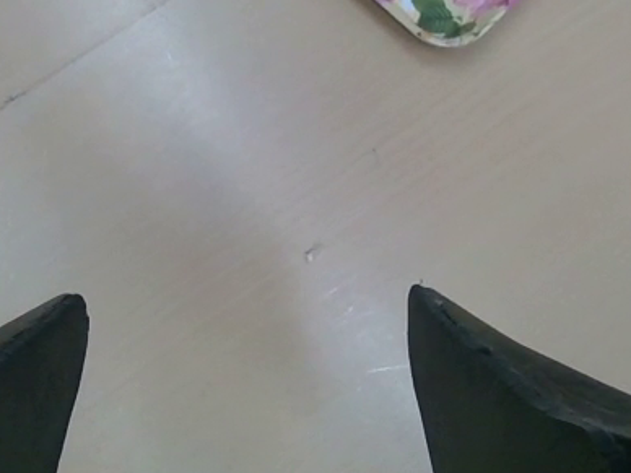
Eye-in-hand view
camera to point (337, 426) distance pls 303 mm
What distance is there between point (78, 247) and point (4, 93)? 81 mm
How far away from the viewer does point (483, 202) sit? 313 mm
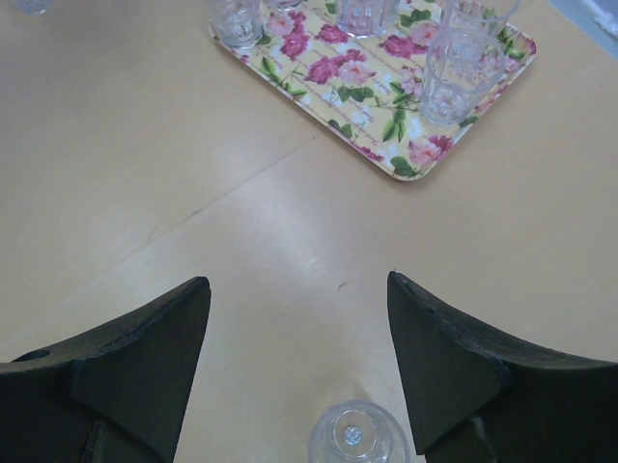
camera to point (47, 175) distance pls 396 mm
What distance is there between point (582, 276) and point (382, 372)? 193 mm
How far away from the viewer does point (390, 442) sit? 299 mm
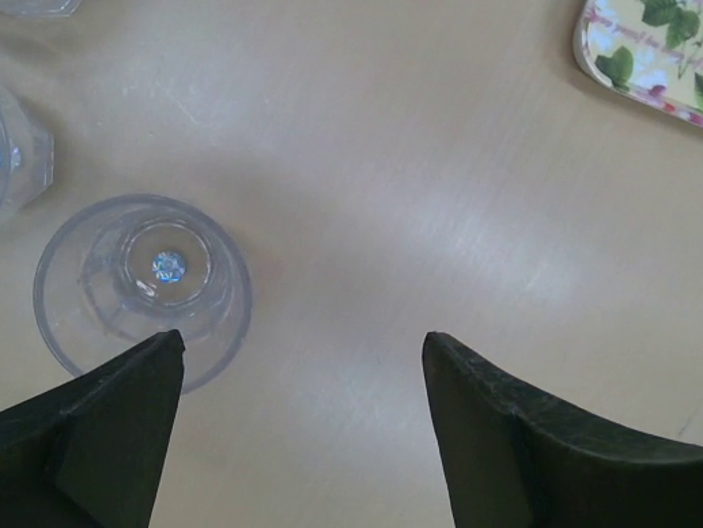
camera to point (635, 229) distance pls 273 mm
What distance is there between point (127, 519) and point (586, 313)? 239 mm
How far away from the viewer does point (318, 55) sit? 224 mm
